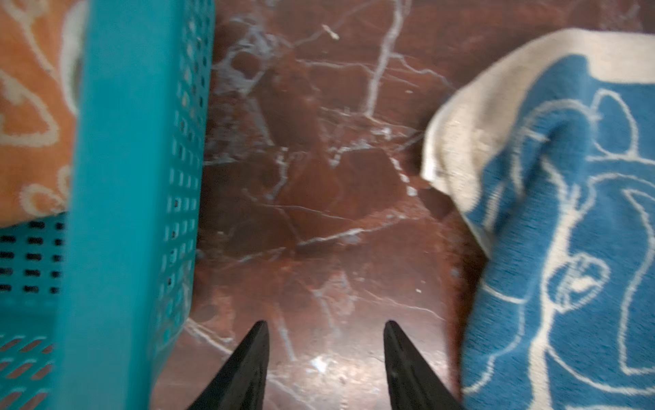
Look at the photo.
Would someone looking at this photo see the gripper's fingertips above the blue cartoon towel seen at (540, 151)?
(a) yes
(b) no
b
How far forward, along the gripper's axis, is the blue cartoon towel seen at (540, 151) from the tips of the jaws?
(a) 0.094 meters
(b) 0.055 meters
b
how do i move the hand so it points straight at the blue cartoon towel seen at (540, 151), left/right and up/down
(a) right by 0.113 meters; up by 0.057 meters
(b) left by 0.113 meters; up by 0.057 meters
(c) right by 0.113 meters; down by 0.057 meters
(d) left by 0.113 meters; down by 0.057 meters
a
